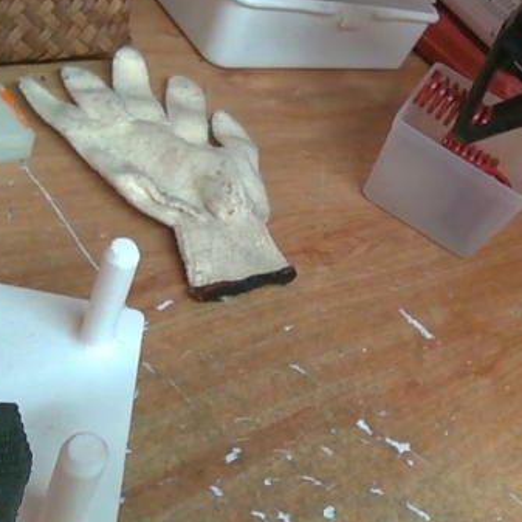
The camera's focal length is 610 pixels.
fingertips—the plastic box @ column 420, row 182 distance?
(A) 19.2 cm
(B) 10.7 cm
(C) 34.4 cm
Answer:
(C) 34.4 cm
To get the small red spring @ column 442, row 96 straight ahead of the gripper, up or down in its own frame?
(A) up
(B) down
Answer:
(B) down
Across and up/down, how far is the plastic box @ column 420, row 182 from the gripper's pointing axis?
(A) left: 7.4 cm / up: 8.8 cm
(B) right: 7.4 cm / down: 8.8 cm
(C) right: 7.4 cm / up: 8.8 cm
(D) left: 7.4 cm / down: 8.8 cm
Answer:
(B) right: 7.4 cm / down: 8.8 cm
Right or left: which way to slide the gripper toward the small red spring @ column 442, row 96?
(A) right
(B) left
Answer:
(A) right
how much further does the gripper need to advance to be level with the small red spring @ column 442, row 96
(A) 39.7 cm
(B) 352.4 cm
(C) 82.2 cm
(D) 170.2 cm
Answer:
(A) 39.7 cm
